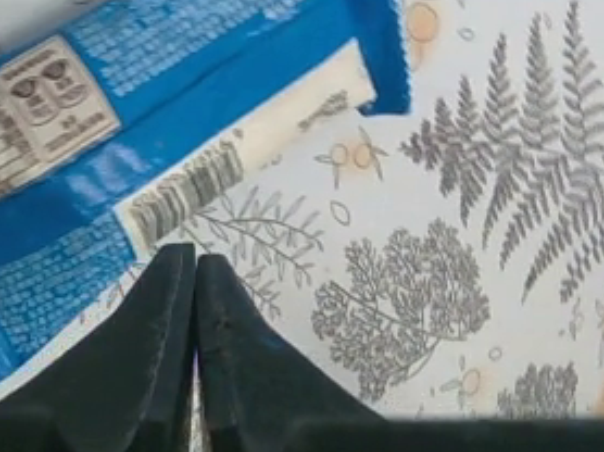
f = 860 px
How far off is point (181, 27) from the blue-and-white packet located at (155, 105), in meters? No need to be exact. Close to 0.02 m.
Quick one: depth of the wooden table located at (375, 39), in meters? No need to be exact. This image doesn't seem to have a wooden table in it.
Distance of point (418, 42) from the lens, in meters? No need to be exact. 0.25 m.
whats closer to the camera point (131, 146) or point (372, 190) It looks like point (131, 146) is nearer.
